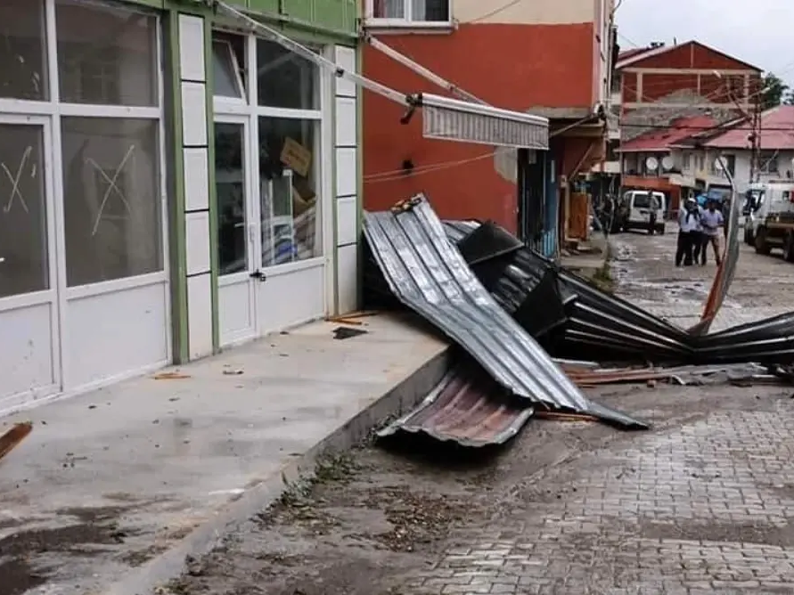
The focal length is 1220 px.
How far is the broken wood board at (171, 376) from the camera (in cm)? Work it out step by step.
Edge pixels: (153, 376), (190, 375)
Physical span ~ 29.1 cm
Span in the image = sqrt((190 - 153)**2 + (376 - 375)**2) = 37 px
Depth = focal length * physical span / span in the image = 1220 * 29.1 / 37 = 959.5 cm
